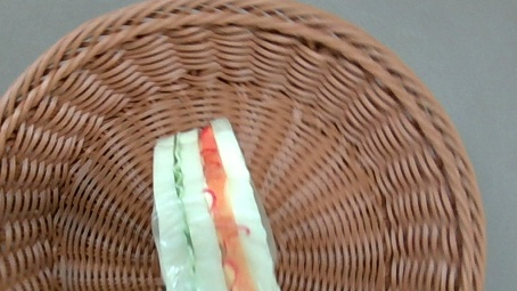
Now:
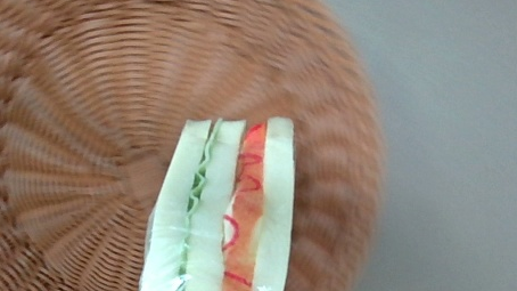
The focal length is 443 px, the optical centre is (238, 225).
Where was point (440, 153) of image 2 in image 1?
[515, 218]
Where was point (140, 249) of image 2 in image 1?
out of view
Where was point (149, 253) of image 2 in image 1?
moved
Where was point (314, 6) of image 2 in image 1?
[408, 82]
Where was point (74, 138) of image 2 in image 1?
[137, 223]
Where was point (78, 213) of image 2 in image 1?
out of view
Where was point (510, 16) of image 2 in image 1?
out of view
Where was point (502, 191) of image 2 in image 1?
out of view
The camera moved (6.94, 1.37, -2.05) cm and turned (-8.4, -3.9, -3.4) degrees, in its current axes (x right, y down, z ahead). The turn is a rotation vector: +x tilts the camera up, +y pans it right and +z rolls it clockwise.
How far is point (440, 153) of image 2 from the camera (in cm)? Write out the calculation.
Same point in image 1: (515, 218)
Lens distortion: small
Corrected for the turn = (515, 218) rotated by (8.4, 3.9, 3.4) degrees = (564, 169)
Disparity in x = 564 - 440 = 124 px
Pixels from centre = 564 - 238 = 326 px
Depth = (focal length * move right - pixels from centre * move ahead) / disparity = (443 * 6.94 - 326 * (-2.05)) / 124 = (3074.42 - (-668.3)) / 124 = 3742.72 / 124 = 30.2 cm
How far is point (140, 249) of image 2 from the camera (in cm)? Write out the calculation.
Same point in image 1: out of view, so can't triangulate
Depth by eye ≈ 32.4 cm
